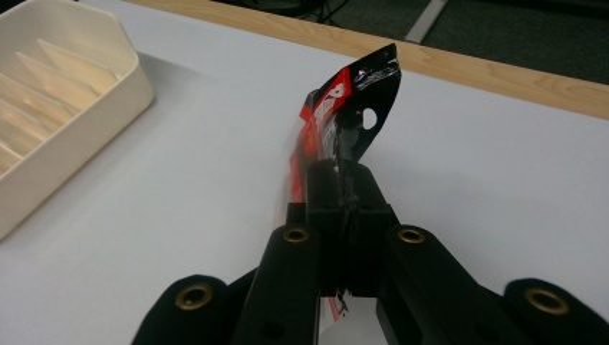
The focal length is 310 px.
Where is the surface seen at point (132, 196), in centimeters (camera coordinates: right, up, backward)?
(-15.8, -2.2, -28.6)

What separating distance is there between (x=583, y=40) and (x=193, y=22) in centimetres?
155.2

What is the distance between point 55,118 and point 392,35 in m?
1.390

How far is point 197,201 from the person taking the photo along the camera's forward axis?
27.6 cm

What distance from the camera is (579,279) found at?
0.693 ft

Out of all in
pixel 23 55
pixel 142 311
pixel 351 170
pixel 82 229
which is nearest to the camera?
pixel 351 170

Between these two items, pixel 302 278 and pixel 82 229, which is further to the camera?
pixel 82 229

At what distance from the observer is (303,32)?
440 mm

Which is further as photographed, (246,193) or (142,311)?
(246,193)

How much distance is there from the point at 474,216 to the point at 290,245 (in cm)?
22.1

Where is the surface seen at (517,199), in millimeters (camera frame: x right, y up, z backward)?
(171, -22, -248)

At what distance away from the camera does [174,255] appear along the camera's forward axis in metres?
0.250

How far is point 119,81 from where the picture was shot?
29.9 cm

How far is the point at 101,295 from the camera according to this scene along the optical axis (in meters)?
0.238

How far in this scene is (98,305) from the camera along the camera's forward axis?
0.234m

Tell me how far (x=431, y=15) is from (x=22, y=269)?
5.330 feet

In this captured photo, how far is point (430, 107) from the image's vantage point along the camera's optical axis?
1.023ft

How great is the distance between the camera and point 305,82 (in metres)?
0.351

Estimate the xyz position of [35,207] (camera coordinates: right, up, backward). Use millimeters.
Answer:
(-244, -32, -281)

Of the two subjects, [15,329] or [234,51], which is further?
[234,51]

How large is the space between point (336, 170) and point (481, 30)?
1592 mm

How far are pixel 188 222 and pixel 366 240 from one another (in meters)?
0.220

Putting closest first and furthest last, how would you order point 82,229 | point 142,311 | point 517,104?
1. point 142,311
2. point 82,229
3. point 517,104
